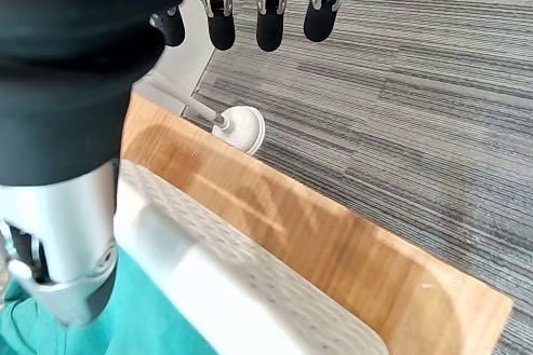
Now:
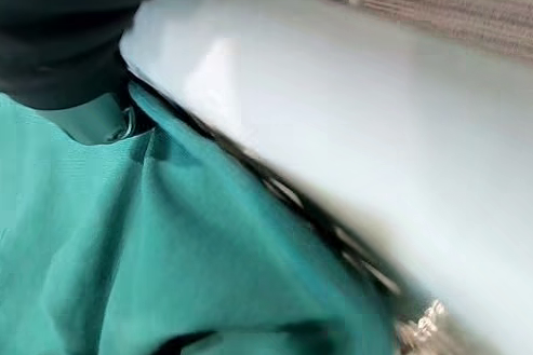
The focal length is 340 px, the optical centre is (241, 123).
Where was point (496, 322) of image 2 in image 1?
out of view
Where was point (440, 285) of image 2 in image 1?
out of view
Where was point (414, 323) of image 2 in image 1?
out of view
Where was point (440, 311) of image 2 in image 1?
out of view
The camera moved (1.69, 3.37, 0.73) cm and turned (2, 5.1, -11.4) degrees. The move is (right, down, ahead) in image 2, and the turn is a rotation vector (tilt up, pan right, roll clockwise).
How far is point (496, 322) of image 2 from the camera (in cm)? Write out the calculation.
In image 1: out of view, so can't triangulate
Depth by eye: about 5.6 cm
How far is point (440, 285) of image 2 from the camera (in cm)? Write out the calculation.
In image 1: out of view, so can't triangulate
Depth by eye: about 5.8 cm
